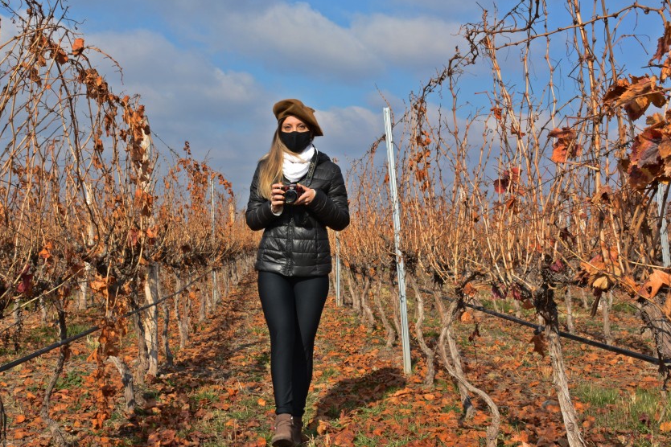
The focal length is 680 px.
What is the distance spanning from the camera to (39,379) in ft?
25.2

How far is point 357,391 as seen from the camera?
21.2ft

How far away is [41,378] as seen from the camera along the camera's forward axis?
7729 millimetres

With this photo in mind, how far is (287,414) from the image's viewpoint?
13.9 feet

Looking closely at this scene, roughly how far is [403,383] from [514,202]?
3.17 m

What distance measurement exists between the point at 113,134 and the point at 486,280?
128 inches

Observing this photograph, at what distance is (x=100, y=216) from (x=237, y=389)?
2.34m

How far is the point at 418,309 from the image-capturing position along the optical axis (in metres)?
6.95

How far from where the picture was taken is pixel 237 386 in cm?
682

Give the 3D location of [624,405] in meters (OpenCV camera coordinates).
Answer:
(2.52, 1.59, 6.23)

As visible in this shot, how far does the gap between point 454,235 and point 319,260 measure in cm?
233

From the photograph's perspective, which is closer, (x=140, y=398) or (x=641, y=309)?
(x=641, y=309)

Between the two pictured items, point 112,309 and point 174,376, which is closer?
point 112,309

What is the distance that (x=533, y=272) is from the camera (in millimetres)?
4115

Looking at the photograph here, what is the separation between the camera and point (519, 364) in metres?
8.74

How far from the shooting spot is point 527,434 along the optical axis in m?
4.83

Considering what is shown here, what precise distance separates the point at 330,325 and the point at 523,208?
8833 millimetres

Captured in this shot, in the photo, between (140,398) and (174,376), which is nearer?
(140,398)

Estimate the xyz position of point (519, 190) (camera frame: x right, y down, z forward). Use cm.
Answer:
(110, -20, 417)

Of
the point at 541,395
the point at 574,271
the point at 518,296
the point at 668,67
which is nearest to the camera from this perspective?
the point at 668,67

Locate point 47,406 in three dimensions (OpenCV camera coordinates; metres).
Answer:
(-2.10, 1.33, 4.84)

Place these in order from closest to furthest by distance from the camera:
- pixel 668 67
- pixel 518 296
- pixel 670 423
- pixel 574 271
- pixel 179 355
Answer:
pixel 668 67 < pixel 574 271 < pixel 518 296 < pixel 670 423 < pixel 179 355

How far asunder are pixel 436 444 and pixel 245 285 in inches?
899
